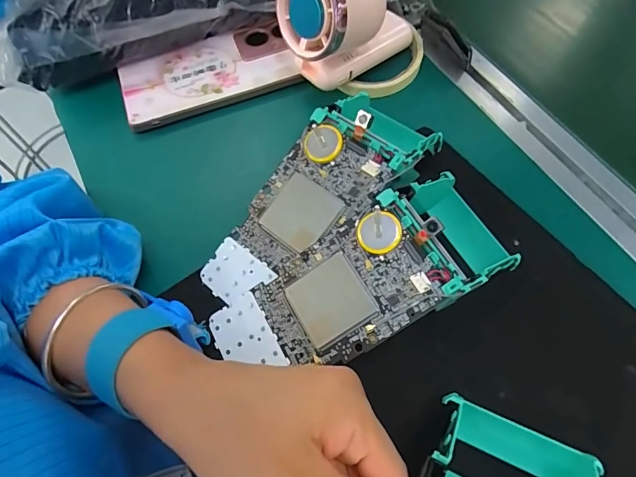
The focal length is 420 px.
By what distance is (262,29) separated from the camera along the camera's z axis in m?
0.366

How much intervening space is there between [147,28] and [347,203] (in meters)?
0.219

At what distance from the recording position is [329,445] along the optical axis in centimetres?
16.8

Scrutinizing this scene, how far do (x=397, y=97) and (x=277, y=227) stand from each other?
0.544 feet

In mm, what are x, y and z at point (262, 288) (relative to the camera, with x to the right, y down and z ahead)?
(-33, 29, 249)

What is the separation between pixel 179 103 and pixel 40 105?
0.686 metres

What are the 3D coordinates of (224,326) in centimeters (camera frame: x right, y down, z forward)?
(-5.5, 5.2, 24.9)

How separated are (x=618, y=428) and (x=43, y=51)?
0.452 meters

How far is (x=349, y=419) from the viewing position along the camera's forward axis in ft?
0.556

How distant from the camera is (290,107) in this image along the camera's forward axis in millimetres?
357

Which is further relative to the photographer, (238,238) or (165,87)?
(165,87)

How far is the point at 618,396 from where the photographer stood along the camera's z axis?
22.7cm

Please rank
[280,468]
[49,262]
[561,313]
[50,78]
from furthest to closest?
[50,78] → [561,313] → [49,262] → [280,468]

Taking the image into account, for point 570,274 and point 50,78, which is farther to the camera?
point 50,78

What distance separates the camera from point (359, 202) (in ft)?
0.815

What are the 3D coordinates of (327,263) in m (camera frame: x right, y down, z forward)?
(0.006, 0.014, 0.239)

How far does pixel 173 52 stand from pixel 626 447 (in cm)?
41.2

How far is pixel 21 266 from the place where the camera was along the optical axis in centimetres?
20.7

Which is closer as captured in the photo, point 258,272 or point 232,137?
point 258,272

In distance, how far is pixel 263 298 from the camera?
24.7 cm

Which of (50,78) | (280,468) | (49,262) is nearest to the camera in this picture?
(280,468)

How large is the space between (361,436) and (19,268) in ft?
0.592

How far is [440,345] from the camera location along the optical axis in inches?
9.45
